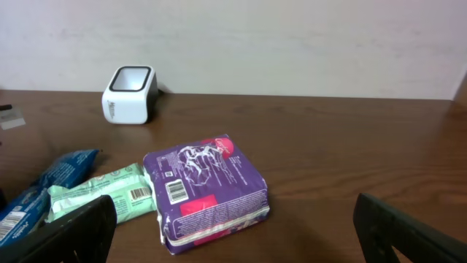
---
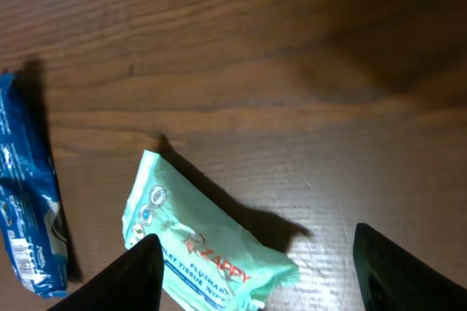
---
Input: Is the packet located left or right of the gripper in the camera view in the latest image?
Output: Left
